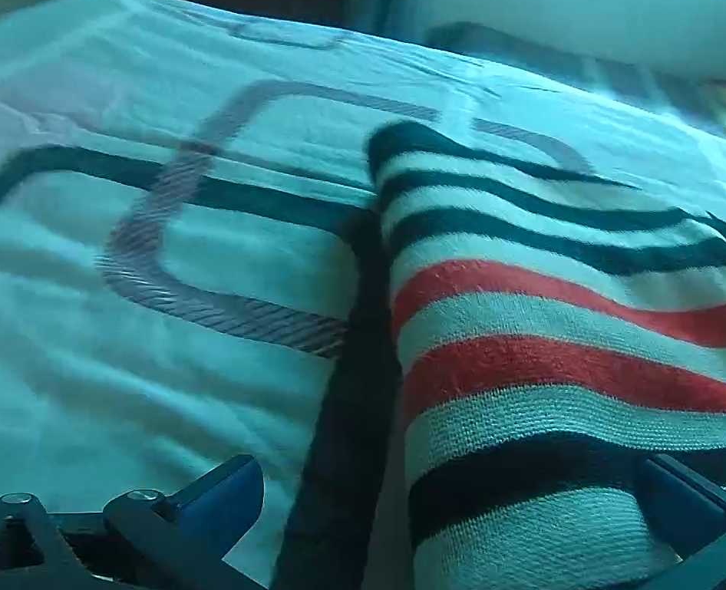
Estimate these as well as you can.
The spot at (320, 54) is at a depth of 44.4 cm.
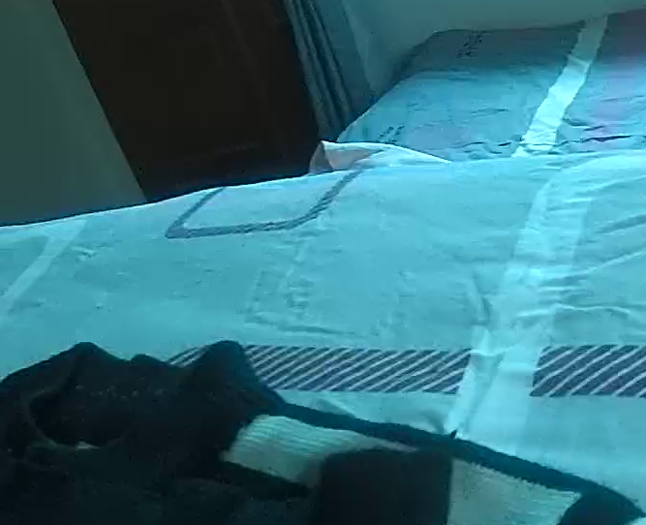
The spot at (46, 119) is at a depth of 228.9 cm.
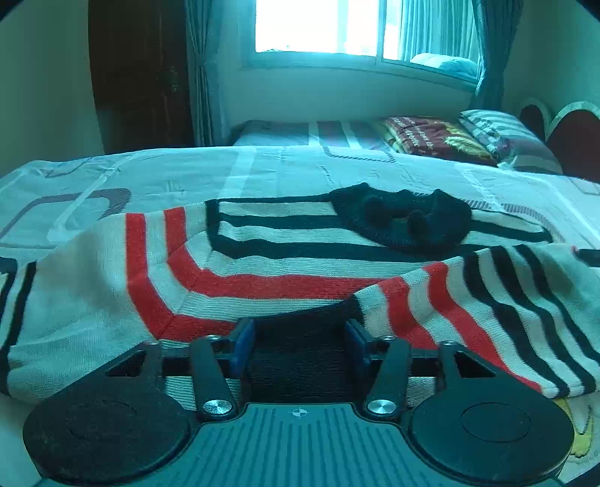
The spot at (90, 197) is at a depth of 28.9 cm.
